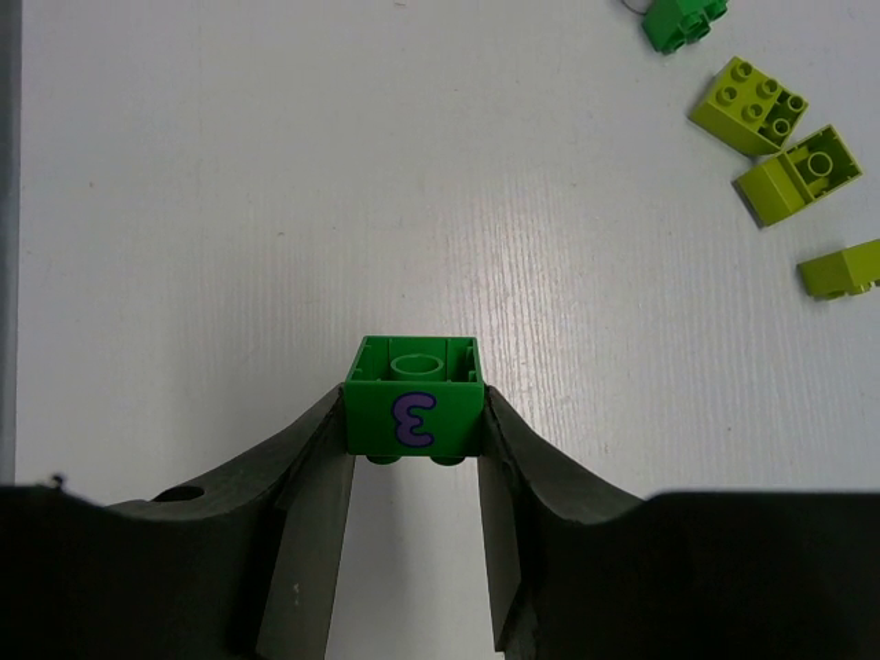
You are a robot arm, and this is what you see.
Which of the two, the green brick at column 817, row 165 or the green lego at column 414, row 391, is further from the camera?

Depth comparison of the green brick at column 817, row 165 and the green lego at column 414, row 391: the farther is the green brick.

